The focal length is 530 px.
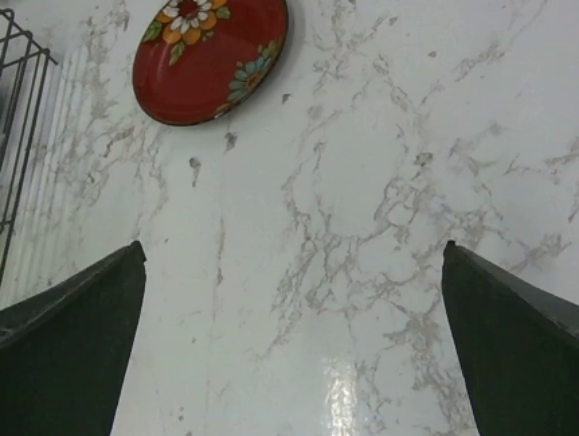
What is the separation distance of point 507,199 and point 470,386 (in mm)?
222

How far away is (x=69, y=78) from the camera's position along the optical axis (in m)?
0.55

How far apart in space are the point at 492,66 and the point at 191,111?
0.24m

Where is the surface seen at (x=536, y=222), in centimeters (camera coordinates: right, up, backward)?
(14.8, -0.3, -31.1)

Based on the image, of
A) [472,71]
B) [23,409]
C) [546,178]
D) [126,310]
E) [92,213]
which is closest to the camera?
[23,409]

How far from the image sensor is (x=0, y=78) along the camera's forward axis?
1.968ft

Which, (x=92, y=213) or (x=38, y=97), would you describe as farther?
(x=38, y=97)

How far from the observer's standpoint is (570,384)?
0.08 metres

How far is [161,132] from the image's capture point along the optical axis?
0.47m

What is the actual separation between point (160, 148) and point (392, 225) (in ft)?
0.73

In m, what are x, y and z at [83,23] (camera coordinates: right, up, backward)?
(-0.227, 0.215, -0.570)

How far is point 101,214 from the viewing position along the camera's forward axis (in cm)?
46.8

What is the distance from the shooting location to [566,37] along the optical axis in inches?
13.20

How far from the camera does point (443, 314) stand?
319 mm

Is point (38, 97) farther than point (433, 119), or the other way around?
point (38, 97)

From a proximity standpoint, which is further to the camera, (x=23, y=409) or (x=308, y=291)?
(x=308, y=291)

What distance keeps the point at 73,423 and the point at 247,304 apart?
27.4cm

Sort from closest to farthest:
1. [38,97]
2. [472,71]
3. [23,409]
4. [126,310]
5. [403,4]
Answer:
[23,409] → [126,310] → [472,71] → [403,4] → [38,97]

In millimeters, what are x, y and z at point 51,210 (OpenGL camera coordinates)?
(-224, 7, -498)

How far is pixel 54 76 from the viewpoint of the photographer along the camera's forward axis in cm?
56.2

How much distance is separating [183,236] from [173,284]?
0.04 meters

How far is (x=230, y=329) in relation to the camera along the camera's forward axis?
37.9 centimetres

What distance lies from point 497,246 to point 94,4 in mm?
498
